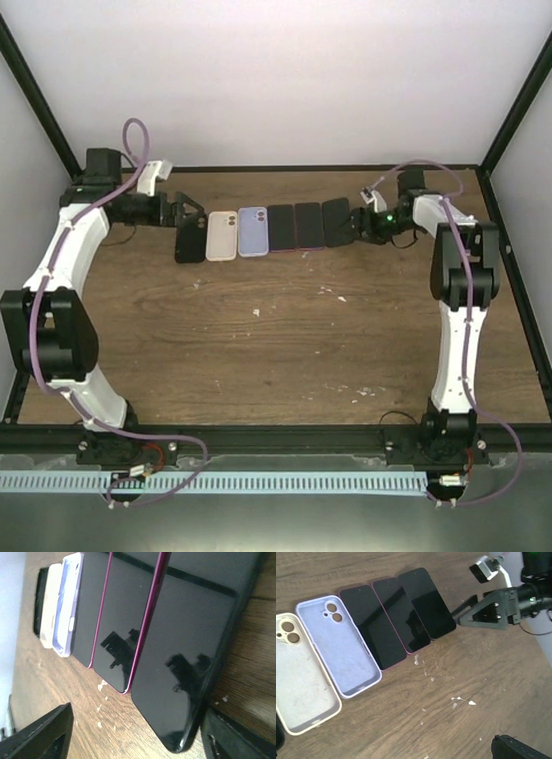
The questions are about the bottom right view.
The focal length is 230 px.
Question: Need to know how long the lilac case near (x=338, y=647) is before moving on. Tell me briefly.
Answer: About 0.152 m.

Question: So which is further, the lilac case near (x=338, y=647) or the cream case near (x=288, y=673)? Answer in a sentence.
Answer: The lilac case is farther.

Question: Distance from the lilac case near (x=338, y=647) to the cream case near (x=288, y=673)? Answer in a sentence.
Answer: It's about 0.083 m.

